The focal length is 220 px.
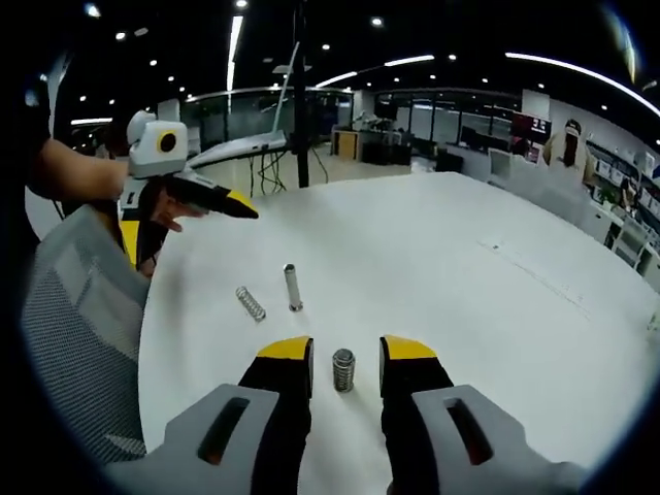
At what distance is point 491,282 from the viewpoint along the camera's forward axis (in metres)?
0.270

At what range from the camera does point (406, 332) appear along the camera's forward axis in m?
0.210

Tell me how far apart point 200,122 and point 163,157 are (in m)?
5.920

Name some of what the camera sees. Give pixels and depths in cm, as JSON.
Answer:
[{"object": "bare metal pin", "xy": [292, 288], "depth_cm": 22.3}, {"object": "loose spring", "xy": [249, 302], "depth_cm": 23.8}]

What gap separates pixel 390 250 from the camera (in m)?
0.352

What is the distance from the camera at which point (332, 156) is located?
214.36 inches

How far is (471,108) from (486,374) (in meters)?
5.644

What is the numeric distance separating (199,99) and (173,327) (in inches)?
243.32

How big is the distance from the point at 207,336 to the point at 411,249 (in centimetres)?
32.6

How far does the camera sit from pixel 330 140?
5263 mm

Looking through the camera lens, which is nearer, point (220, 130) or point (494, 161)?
point (494, 161)

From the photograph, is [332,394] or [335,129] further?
[335,129]

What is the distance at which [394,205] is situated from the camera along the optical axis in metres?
0.532

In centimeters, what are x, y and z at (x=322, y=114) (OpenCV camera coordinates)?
(-45.0, -345.9, 513.2)

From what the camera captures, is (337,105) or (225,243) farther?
(337,105)

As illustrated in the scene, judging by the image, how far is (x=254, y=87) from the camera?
4.278 m

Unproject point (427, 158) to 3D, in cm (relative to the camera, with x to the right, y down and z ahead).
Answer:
(214.7, -208.3, 472.6)

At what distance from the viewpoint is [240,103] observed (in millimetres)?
4249
